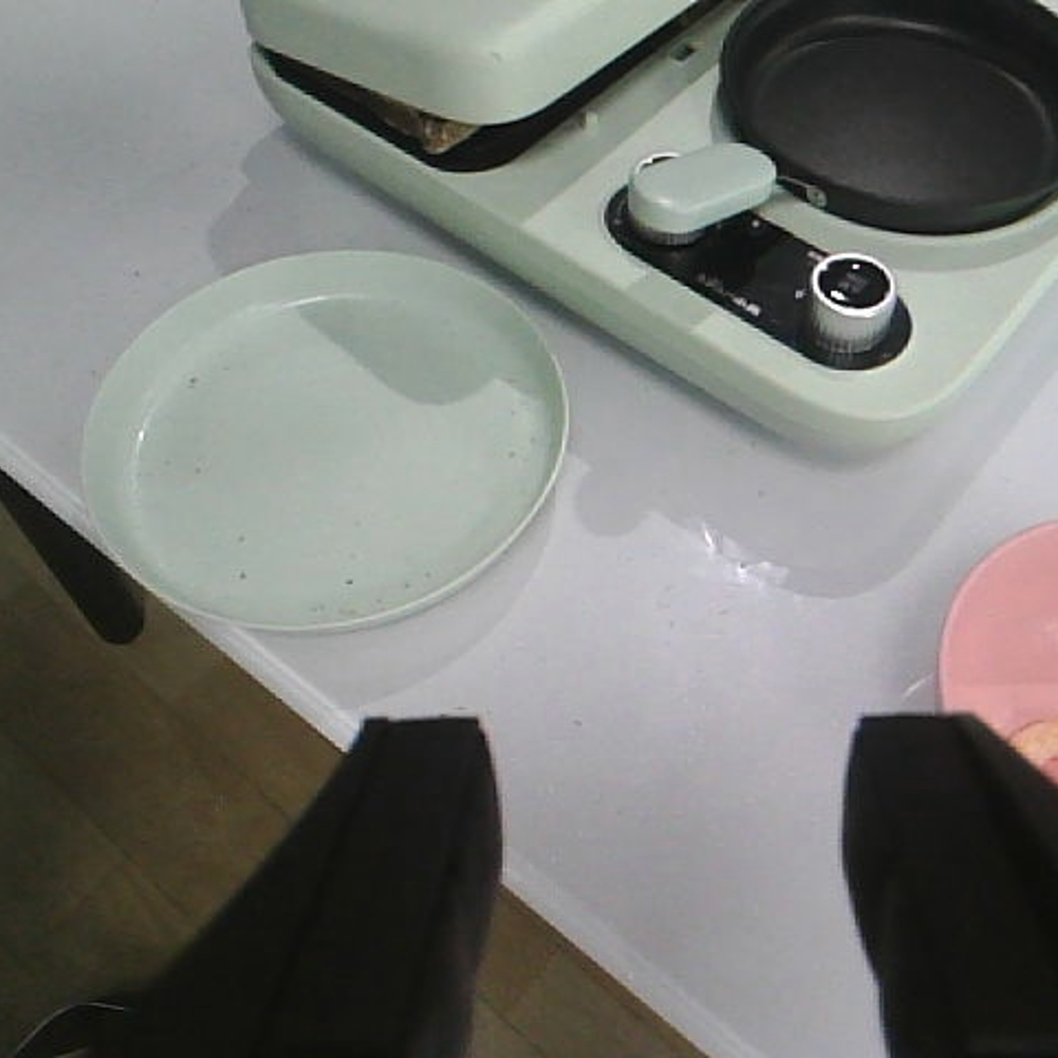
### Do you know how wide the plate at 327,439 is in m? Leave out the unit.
0.186

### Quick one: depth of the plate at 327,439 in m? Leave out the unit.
0.443

